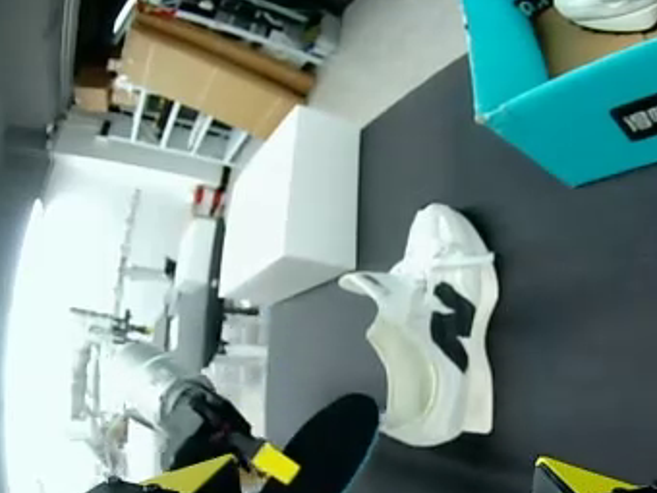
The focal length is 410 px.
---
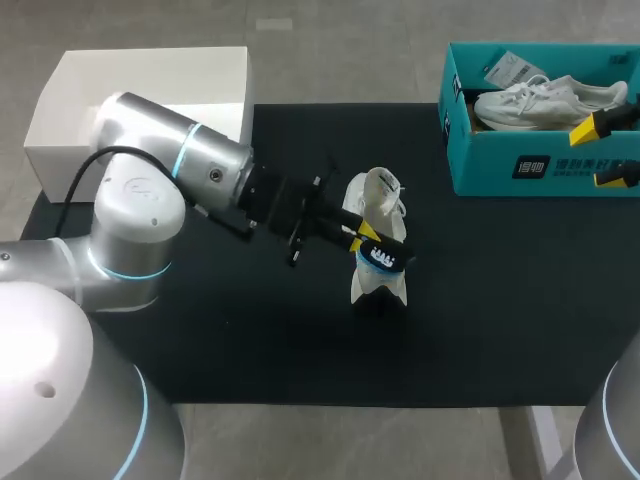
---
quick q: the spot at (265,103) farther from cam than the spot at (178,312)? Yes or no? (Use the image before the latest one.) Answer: yes
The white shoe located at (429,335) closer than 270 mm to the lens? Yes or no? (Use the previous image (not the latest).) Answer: no
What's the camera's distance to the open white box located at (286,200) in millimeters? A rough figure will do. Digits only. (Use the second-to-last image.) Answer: 676
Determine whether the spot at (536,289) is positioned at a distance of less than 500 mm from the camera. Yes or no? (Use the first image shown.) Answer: yes
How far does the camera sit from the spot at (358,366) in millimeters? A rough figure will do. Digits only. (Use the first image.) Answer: 641
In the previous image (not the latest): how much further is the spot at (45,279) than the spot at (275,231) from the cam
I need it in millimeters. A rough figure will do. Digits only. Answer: 3181
